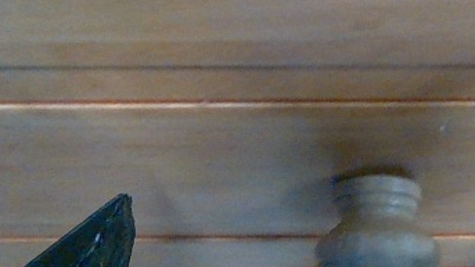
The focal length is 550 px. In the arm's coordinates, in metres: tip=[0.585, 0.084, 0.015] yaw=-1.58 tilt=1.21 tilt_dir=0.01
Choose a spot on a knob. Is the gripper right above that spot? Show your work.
Knob: pixel (377, 231)
Spot straight below the gripper: (347, 209)
Gap right in the image ~ 0.005 m
Gap up in the image ~ -0.003 m
Image right, in the arm's axes = (cos(yaw), sin(yaw)) = (cos(-1.58), sin(-1.58)) = (-0.009, -1.000)
Image up, in the arm's axes = (-sin(yaw), cos(yaw)) = (1.000, -0.009)
Move = gap right * image right + gap up * image up = 0.005 * (-0.009, -1.000) + (-0.003) * (1.000, -0.009) = (-0.003, -0.005) m
New position = tip + move = (0.585, 0.084) + (-0.003, -0.005) = (0.582, 0.079) m
Length of the move = sqrt((-0.003)**2 + (-0.005)**2) = 0.006 m
Lined up (within 0.02 m)? 0.006 < 0.02, so yes
